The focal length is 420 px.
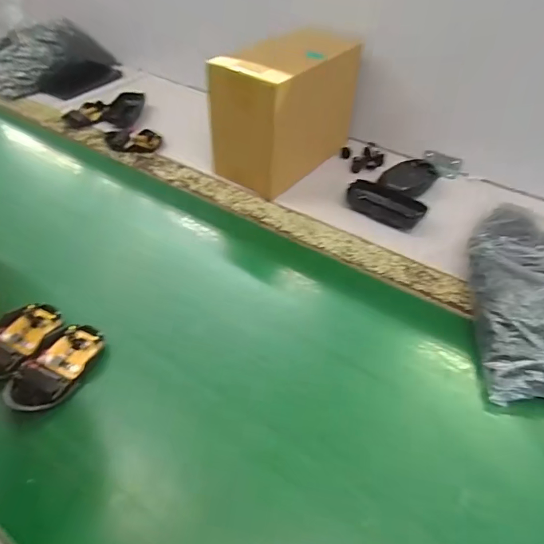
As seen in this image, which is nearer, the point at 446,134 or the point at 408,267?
the point at 408,267

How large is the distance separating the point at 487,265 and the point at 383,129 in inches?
13.80

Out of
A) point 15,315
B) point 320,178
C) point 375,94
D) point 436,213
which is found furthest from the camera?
point 375,94

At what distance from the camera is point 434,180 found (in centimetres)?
62.5

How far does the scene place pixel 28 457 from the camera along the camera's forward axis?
1.129 feet

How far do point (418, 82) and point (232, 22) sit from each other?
777 millimetres

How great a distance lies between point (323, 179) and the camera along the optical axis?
24.66 inches

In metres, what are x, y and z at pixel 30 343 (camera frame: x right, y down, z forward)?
(-0.246, 0.073, 0.424)

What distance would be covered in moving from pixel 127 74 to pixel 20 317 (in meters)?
0.716

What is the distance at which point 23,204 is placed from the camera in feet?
1.921

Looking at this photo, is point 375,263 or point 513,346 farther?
point 375,263

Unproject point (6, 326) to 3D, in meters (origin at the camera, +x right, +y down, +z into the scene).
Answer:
(-0.276, 0.056, 0.433)

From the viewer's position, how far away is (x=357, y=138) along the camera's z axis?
2.411 feet

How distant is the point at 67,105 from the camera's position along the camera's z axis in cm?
82.3

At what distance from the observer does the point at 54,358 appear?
403 mm

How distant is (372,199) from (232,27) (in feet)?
2.997

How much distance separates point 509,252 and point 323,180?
10.72 inches

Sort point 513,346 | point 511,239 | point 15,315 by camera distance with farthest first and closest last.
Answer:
point 511,239 > point 15,315 > point 513,346

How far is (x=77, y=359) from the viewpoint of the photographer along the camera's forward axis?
40.5cm

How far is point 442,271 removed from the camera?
1.654ft

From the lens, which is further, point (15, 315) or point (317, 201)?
point (317, 201)

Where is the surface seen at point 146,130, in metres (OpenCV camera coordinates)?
(-0.219, -0.247, 0.729)

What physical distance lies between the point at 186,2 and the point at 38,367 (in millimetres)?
1115
